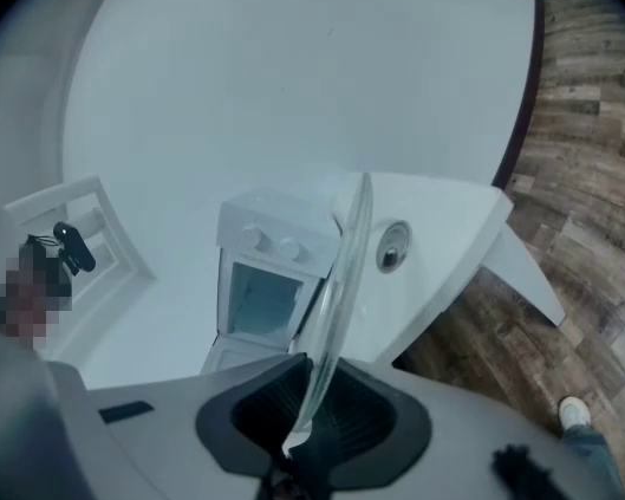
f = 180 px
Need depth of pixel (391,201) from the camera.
25.7 cm
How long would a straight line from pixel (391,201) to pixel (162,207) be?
93.0 cm
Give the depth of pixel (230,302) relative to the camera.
46.4 cm
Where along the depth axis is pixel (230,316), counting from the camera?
50.0 cm
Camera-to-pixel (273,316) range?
67.3 cm
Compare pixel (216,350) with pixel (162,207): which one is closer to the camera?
Pixel (216,350)
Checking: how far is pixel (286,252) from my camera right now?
34.5 cm
